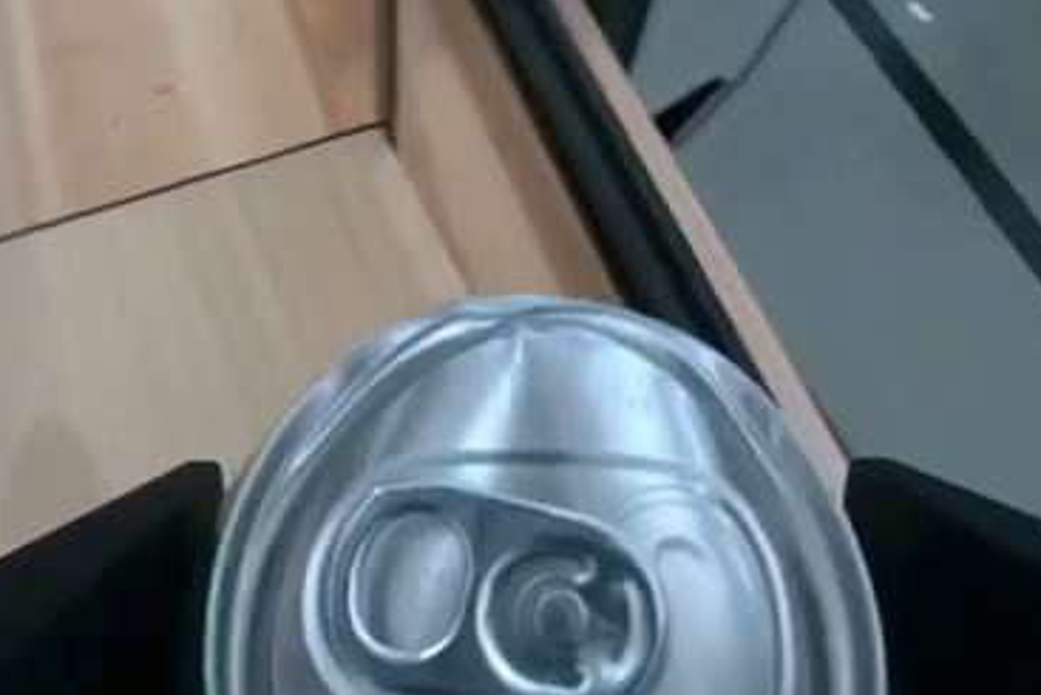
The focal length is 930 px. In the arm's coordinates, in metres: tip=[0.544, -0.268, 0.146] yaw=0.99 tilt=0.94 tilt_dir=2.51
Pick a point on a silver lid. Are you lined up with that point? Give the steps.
Silver lid: at (537, 571)
Where the gripper would land if it went straight down: (550, 492)
Offset right in the picture ≈ -0.005 m
Offset up in the picture ≈ -0.018 m
Picture right, in the arm's axes = (cos(yaw), sin(yaw)) = (cos(0.99), sin(0.99)) = (0.549, 0.836)
Picture up, in the arm's axes = (-sin(yaw), cos(yaw)) = (-0.836, 0.549)
Move = offset right × picture right + offset up × picture up = -0.005 × (0.549, 0.836) + (-0.018) × (-0.836, 0.549) = (0.012, -0.014) m
Target = tip + move = (0.544, -0.268) + (0.012, -0.014) = (0.556, -0.282) m
Distance to move = √(0.012² + (-0.014)²) = 0.018 m
Lined up (within 0.02 m)? 0.018 < 0.02, so yes
